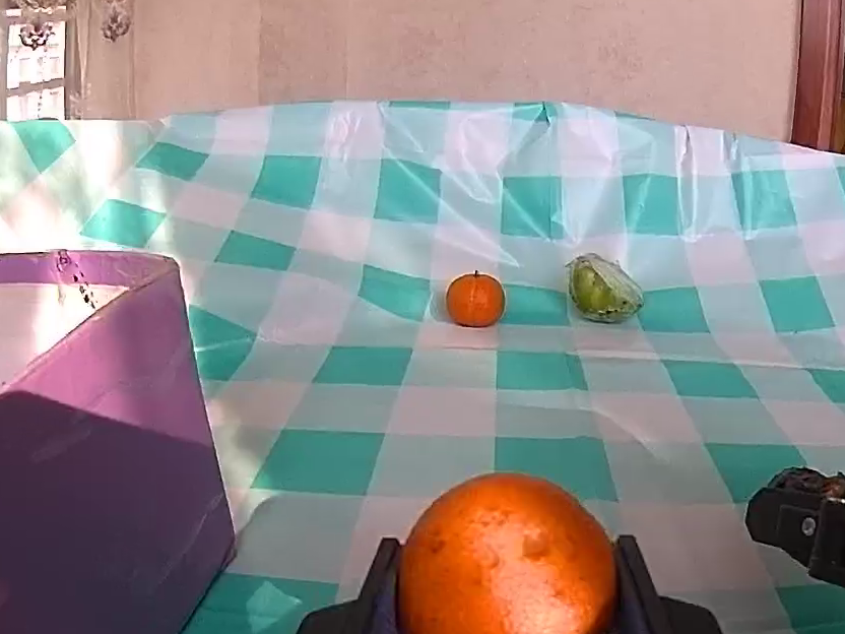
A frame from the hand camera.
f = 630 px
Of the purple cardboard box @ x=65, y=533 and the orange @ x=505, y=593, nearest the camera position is the orange.
